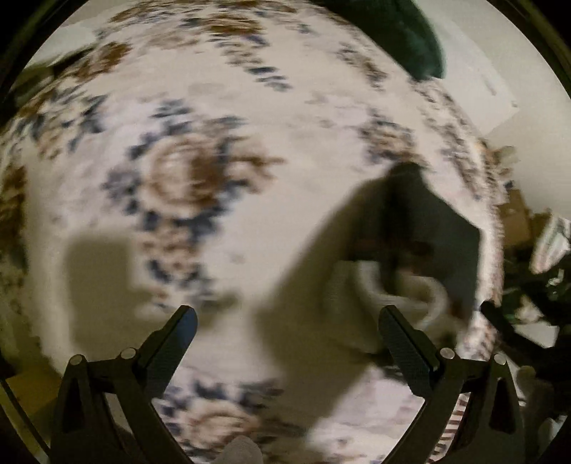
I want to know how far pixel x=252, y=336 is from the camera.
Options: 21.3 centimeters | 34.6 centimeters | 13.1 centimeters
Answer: 21.3 centimeters
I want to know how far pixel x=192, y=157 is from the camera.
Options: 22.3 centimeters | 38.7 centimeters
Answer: 22.3 centimeters
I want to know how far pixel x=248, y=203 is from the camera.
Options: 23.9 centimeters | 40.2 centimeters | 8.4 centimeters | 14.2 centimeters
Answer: 23.9 centimeters
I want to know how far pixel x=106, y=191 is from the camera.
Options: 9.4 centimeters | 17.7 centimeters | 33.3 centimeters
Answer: 17.7 centimeters
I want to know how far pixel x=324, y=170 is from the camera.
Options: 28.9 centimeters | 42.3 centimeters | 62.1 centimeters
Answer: 28.9 centimeters
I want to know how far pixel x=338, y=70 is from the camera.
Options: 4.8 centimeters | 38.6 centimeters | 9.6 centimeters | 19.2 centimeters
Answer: 38.6 centimeters
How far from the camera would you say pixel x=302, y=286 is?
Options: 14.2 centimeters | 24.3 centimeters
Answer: 24.3 centimeters
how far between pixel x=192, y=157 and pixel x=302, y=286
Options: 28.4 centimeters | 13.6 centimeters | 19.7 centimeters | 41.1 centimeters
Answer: 19.7 centimeters
